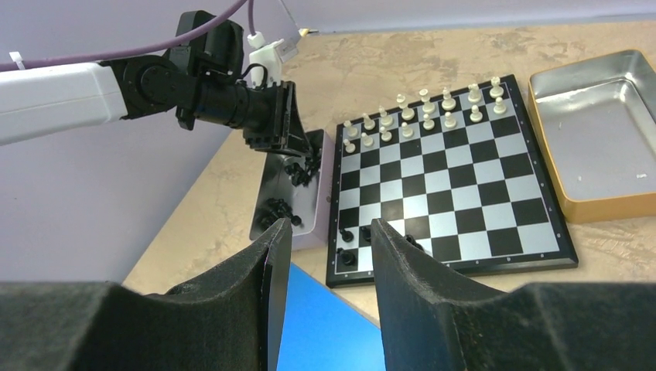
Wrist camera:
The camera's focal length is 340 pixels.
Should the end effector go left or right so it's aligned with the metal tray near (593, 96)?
right
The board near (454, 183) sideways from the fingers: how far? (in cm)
right 15.5
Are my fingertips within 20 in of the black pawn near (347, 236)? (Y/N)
Y
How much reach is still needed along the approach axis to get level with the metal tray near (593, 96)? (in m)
0.273
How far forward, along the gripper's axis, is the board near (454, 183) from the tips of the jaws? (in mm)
194
